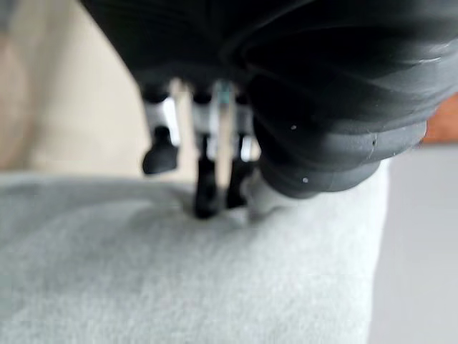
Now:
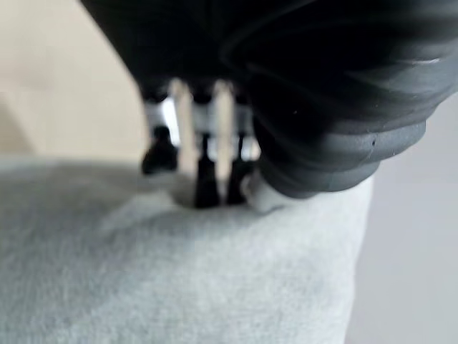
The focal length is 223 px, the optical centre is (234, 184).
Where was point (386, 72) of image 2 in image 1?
on the gripper
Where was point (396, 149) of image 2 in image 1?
on the gripper
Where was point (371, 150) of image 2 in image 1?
on the gripper
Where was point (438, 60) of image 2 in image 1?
on the gripper
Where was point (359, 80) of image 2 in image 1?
on the gripper
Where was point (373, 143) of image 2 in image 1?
on the gripper
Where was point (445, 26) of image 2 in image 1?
on the gripper
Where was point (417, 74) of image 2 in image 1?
on the gripper
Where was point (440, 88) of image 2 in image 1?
on the gripper
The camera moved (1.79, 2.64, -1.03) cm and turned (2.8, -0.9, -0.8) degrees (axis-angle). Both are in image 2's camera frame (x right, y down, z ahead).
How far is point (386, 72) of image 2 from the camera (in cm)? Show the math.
In image 1: it moves with the camera, so can't triangulate
Depth by eye ≈ 4.8 cm
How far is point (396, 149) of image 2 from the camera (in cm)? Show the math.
In image 1: it moves with the camera, so can't triangulate
Depth by eye ≈ 6.8 cm
